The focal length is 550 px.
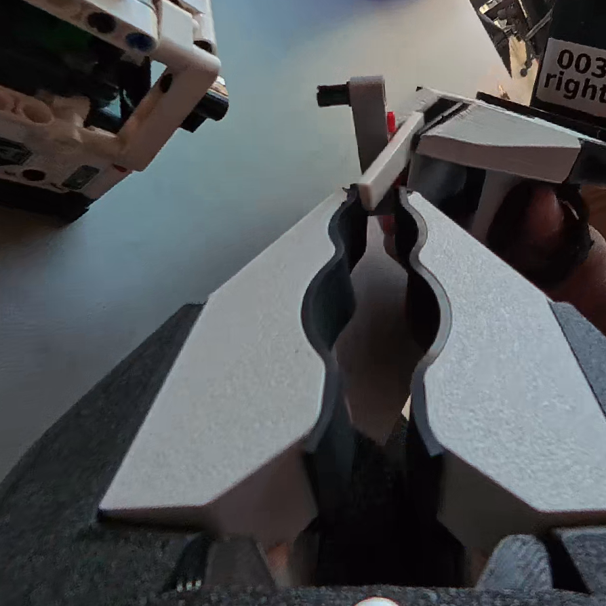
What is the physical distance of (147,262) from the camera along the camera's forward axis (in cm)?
17.7

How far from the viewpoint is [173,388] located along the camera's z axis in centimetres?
8.5

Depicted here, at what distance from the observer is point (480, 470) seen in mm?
67

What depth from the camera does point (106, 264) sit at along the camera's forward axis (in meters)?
0.168

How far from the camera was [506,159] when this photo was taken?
14.7cm

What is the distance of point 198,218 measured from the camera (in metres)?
0.196

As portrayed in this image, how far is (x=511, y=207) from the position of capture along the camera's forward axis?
18.4cm

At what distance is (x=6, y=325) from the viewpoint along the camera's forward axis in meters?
0.145

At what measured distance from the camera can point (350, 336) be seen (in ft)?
0.772

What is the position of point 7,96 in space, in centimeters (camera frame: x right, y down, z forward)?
(-6.3, -4.6, 12.7)
